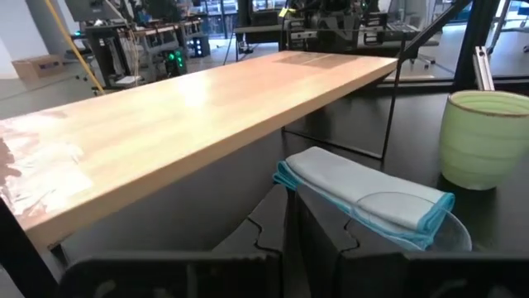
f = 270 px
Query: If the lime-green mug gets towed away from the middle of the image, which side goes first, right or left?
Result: right
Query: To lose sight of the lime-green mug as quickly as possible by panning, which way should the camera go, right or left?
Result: left
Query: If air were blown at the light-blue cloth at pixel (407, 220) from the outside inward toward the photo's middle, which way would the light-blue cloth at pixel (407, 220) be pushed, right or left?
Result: left
